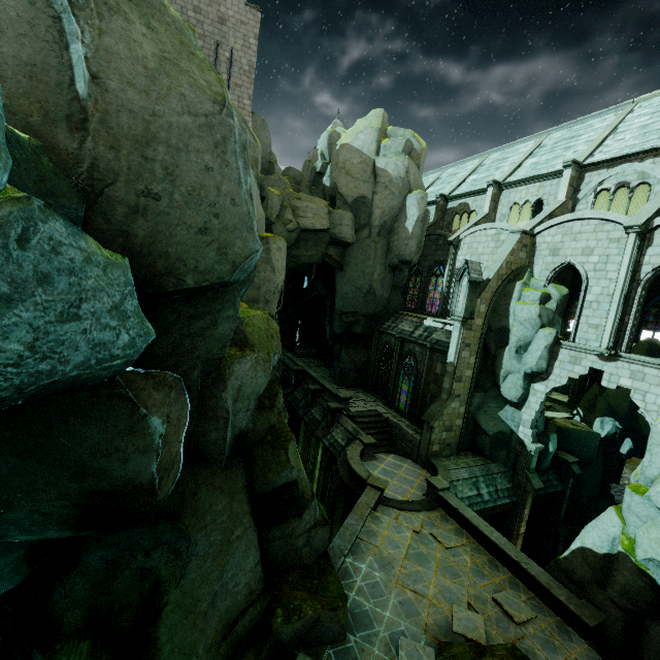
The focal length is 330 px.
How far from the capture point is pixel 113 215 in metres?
4.76

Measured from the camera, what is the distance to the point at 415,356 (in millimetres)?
24297

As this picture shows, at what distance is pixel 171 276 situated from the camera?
5.68m

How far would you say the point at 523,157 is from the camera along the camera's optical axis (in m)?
28.0

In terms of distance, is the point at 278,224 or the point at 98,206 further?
the point at 278,224

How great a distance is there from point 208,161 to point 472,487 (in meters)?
21.4

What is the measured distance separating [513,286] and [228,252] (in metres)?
19.8

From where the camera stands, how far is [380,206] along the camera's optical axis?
86.5 ft

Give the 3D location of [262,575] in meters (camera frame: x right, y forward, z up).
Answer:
(-1.99, 9.74, -7.26)

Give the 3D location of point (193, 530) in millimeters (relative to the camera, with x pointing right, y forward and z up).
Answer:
(-3393, 8195, -4981)

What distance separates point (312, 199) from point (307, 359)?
63.4 ft

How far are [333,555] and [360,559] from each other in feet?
4.78

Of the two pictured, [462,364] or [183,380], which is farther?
[462,364]

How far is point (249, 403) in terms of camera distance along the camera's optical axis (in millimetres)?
10266

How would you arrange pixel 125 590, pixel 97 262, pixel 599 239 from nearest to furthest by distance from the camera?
1. pixel 97 262
2. pixel 125 590
3. pixel 599 239

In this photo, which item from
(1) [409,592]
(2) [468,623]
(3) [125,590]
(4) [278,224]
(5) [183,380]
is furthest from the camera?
(4) [278,224]

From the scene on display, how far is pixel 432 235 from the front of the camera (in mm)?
29203

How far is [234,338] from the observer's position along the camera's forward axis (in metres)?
10.0

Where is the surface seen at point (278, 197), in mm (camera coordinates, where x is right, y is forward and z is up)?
(-3473, 22453, 9016)

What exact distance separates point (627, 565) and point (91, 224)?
17453 mm

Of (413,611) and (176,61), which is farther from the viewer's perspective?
(413,611)

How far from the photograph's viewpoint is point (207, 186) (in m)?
5.50

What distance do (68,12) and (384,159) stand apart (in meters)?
25.0
